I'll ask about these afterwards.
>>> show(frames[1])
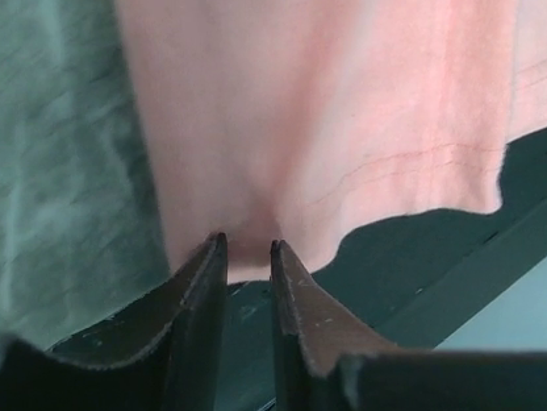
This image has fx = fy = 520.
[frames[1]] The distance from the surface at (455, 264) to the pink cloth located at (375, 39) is 124 mm.
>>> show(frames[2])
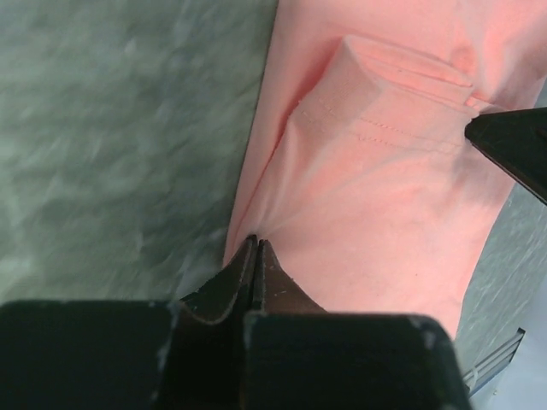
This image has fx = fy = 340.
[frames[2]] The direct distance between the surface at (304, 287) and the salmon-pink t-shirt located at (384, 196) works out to 66 mm.
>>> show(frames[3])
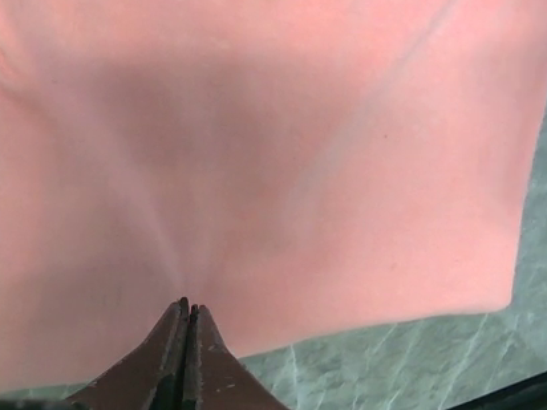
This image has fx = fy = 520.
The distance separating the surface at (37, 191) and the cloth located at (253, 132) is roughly 73 mm.
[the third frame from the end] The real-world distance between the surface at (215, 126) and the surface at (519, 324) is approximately 260 mm.
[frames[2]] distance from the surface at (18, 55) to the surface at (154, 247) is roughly 74 mm
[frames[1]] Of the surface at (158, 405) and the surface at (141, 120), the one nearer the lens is the surface at (158, 405).
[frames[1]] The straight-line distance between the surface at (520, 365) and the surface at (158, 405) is 42 mm.
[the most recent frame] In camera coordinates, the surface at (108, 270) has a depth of 162 mm.
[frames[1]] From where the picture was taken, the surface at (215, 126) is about 135 mm away.
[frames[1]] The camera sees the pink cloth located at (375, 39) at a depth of 148 mm.
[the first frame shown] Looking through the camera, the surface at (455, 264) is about 233 mm away.
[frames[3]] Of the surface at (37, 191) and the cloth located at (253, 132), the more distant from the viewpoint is the cloth located at (253, 132).
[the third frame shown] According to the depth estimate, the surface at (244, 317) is 195 mm from the camera.
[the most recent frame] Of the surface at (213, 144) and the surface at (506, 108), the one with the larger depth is the surface at (506, 108).
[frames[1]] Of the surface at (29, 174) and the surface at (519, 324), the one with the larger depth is the surface at (519, 324).
